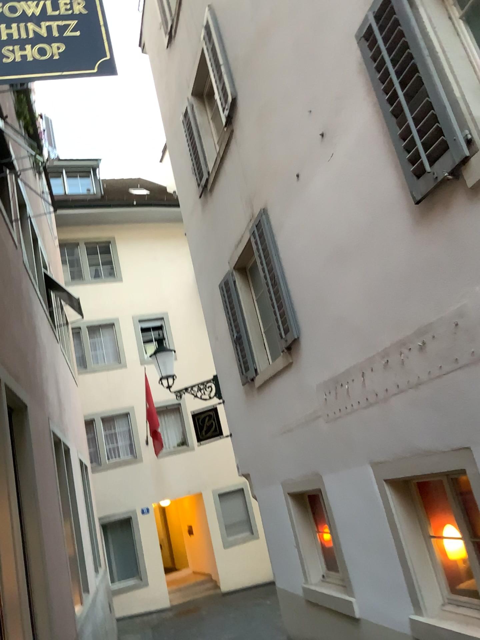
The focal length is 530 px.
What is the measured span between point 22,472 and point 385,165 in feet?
11.6

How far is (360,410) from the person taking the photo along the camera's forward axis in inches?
179

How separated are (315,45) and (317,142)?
0.78m

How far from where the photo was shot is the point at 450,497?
3.88m

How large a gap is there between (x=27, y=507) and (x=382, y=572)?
2983 millimetres

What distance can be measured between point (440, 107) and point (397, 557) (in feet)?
11.1

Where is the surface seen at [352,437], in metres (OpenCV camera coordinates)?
(1.01, 1.10, 4.72)

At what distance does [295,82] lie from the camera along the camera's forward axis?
16.2 ft

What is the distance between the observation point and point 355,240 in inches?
169

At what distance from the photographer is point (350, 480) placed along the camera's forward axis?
15.9 feet

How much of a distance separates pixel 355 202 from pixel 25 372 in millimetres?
3141

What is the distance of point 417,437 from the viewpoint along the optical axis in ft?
12.7

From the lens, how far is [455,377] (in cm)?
341

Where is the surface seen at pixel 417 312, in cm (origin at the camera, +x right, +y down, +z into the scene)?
(123, -1, 366)

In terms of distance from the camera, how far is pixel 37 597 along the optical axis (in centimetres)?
432

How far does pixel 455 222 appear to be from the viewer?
10.4 ft

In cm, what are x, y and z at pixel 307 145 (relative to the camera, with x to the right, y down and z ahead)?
(63, -153, 486)
